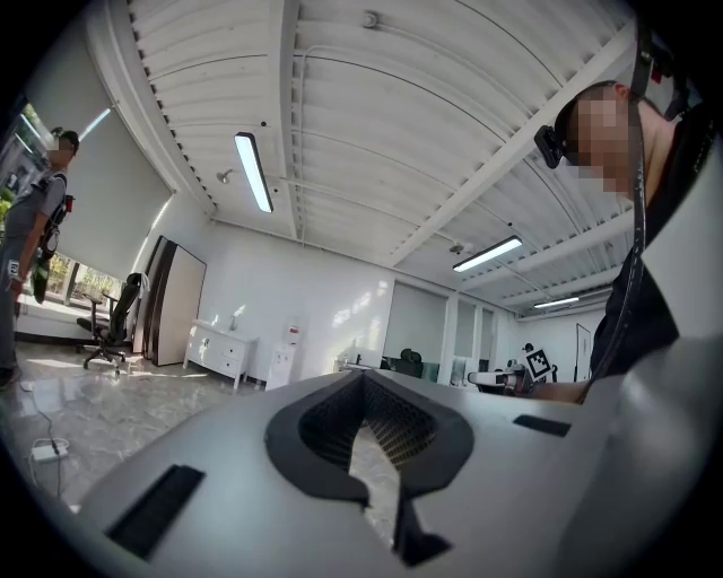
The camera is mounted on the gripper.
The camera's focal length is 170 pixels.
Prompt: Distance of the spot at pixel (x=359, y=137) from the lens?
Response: 1.311 metres

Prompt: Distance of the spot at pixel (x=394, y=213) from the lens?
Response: 2.260 metres

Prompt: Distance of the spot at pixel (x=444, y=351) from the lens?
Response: 3.703 metres

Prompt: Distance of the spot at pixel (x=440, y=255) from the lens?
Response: 3.027 metres

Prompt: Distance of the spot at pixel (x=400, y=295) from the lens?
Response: 3.728 metres

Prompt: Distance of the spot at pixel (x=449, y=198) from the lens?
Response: 1.766 metres

